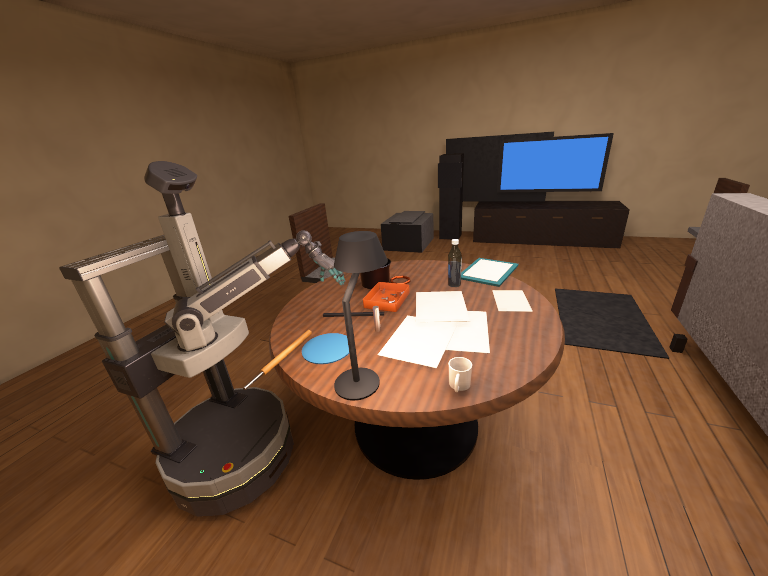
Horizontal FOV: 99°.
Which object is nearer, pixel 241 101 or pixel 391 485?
pixel 391 485

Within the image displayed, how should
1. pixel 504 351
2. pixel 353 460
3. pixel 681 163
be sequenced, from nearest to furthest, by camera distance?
pixel 504 351, pixel 353 460, pixel 681 163

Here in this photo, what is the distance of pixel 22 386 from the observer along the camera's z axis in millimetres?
2535

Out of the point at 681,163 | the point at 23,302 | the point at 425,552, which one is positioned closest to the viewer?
the point at 425,552

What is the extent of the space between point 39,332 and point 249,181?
9.587 feet

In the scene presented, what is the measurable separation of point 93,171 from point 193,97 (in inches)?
58.74

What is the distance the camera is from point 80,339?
303.6 centimetres

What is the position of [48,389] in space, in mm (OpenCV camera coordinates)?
(-2534, 767, 2479)

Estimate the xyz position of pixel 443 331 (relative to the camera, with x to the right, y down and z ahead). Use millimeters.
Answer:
(254, 185, 1399)

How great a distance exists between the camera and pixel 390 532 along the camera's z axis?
4.662 feet

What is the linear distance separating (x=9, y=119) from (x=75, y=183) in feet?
1.814

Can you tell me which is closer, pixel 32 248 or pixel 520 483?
pixel 520 483

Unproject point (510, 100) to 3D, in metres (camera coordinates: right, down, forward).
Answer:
(1.719, -2.548, 4.460)

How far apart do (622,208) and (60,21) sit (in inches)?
233.42

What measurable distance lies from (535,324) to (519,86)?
4247mm

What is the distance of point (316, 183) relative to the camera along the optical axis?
606.1 cm

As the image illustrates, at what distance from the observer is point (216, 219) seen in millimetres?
4290

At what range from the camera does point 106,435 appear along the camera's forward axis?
2.030m

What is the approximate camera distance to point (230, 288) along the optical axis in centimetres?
137.7

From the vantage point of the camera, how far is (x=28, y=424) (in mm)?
2163

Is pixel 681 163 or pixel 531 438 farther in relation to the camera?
pixel 681 163

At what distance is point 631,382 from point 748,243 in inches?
38.57

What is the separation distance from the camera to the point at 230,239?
178.42 inches
